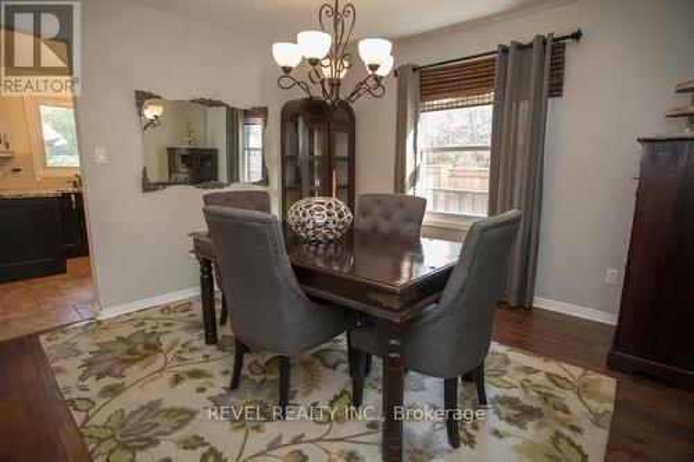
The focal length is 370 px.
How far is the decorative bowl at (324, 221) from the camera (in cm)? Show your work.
Edges: (286, 219), (353, 219)
Physical size ≈ 35.7 cm
Apparent size = 353 - 286 = 67 px
Depth = focal length * physical size / apparent size = 370 * 35.7 / 67 = 197.1 cm
